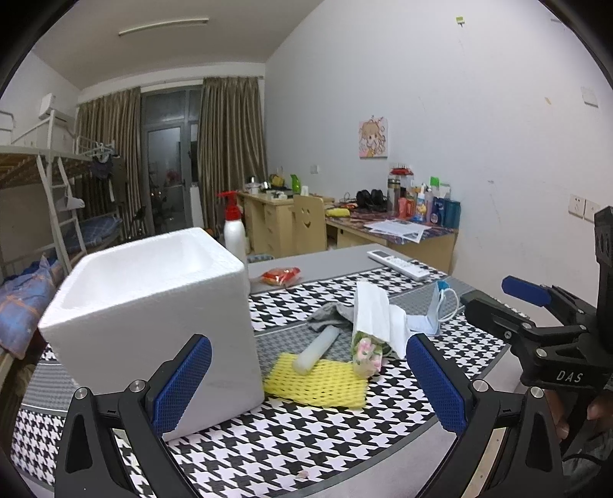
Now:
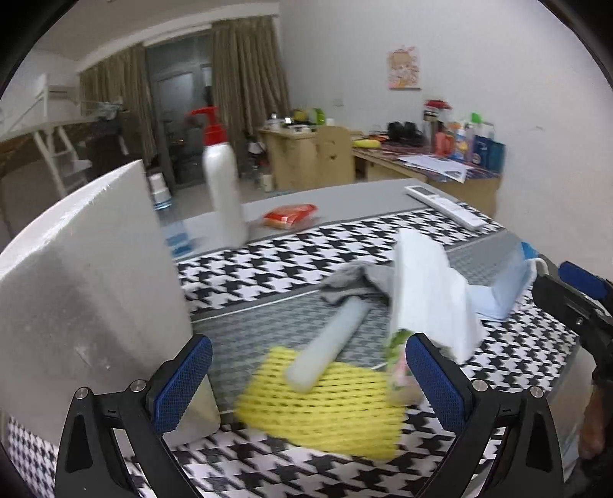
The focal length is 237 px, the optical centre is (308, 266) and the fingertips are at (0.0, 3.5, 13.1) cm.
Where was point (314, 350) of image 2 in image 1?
[307, 352]
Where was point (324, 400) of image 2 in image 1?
[316, 379]
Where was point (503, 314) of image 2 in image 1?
[435, 331]
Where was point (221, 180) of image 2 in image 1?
[239, 248]
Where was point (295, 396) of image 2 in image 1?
[298, 377]
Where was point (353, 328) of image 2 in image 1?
[330, 342]
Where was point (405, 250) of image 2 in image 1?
[359, 293]
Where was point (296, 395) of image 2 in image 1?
[299, 377]
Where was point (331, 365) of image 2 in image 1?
[319, 361]
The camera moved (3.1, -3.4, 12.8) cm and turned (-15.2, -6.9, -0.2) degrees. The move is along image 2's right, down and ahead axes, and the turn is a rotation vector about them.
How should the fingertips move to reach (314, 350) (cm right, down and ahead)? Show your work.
Same point in image 1: (307, 352)
Lens distortion: small
Without the rotation = (307, 352) rotated by (15.2, 6.9, 0.2) degrees = (335, 286)
Disparity in y = 286 - 350 = -64 px
Pixels from centre = 286 - 266 = 20 px
Depth = (focal length × move down - pixels from centre × move ahead) / disparity = (237 × (-3.4) - 20 × 12.8) / (-64) = (-805.8 - 256) / (-64) = -1061.8 / (-64) = 16.6 cm
Right of the camera ≈ 0.5 cm
Down from the camera ≈ 6.1 cm
Offset = (right, down, depth) - fingertips = (0.5, 6.1, 16.6) - (0.0, 3.5, 13.1) = (0.5, 2.6, 3.5) cm
Would the fingertips close on that exact spot? no
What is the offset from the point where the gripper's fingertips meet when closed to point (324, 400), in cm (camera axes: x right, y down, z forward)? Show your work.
Same point in image 1: (316, 379)
Lens distortion: large, but it mostly cancels out here
Without the rotation = (316, 379) rotated by (15.2, 6.9, 0.2) degrees = (343, 310)
Disparity in y = 310 - 400 = -90 px
Pixels from centre = 310 - 266 = 44 px
Depth = (focal length × move down - pixels from centre × move ahead) / disparity = (237 × (-3.4) - 44 × 12.8) / (-90) = (-805.8 - 563.2) / (-90) = -1369 / (-90) = 15.2 cm
Right of the camera ≈ 1.1 cm
Down from the camera ≈ 9.7 cm
Offset = (right, down, depth) - fingertips = (1.1, 9.7, 15.2) - (0.0, 3.5, 13.1) = (1.1, 6.2, 2.1) cm
Would the fingertips close on that exact spot? no
